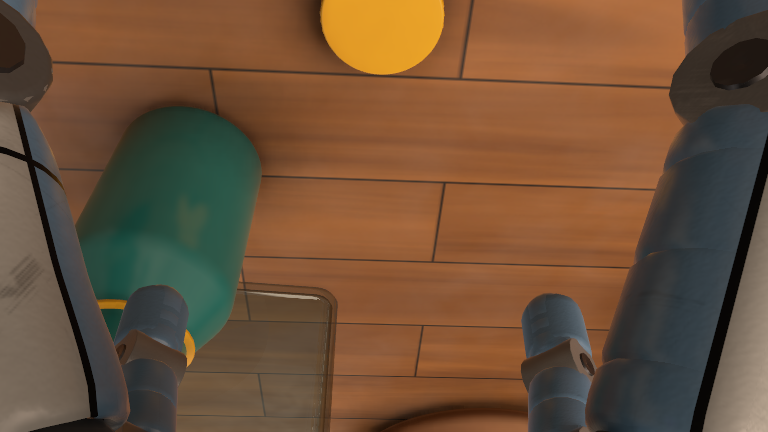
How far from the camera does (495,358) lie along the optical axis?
1.384 feet

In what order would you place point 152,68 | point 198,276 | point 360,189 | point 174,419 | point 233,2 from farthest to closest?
1. point 360,189
2. point 152,68
3. point 233,2
4. point 198,276
5. point 174,419

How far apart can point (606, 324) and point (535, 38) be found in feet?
0.704

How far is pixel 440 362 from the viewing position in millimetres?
425

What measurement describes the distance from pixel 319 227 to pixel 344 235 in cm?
1.5

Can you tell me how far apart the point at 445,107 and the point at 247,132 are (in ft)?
0.311

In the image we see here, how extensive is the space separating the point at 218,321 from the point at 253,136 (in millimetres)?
97

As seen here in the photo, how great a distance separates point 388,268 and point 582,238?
111mm

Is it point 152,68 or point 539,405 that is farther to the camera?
point 152,68

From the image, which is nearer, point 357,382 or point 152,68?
point 152,68

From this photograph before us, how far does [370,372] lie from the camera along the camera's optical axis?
0.432 meters

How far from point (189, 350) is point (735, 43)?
207 mm

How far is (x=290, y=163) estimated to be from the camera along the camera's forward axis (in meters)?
0.306

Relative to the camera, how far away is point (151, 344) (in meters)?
0.138

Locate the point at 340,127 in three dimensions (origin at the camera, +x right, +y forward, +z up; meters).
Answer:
(-0.021, 0.291, 0.042)

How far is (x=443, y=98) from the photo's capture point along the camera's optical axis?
0.921 ft

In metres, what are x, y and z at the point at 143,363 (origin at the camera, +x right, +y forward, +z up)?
(-0.052, 0.132, -0.032)

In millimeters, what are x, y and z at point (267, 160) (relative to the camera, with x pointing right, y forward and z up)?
(-58, 304, 28)

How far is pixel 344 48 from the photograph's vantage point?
0.800ft

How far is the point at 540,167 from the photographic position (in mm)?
308

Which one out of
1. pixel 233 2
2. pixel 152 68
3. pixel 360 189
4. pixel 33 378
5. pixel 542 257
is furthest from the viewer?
pixel 542 257

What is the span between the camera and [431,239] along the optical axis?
343 mm

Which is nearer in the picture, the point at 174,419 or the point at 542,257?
the point at 174,419
